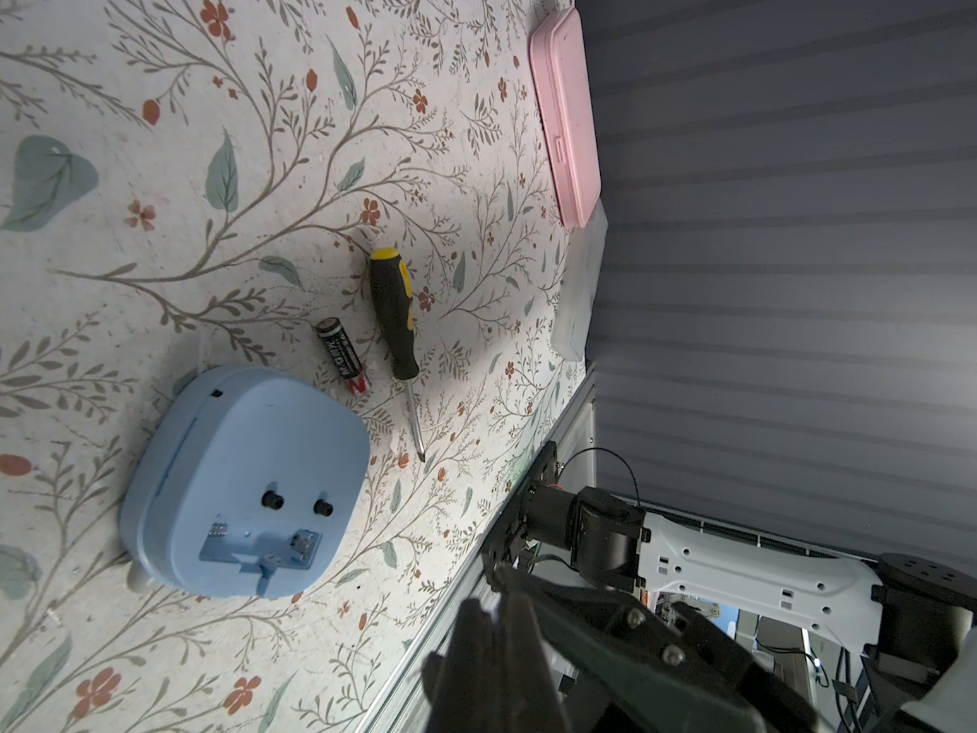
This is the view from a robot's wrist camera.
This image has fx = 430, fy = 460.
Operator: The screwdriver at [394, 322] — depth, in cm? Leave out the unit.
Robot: 26.6
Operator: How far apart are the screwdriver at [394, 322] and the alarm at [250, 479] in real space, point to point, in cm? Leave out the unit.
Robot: 12.4
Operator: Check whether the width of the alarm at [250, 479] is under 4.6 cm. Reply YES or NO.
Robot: NO
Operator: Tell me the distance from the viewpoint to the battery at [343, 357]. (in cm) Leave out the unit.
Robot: 24.3
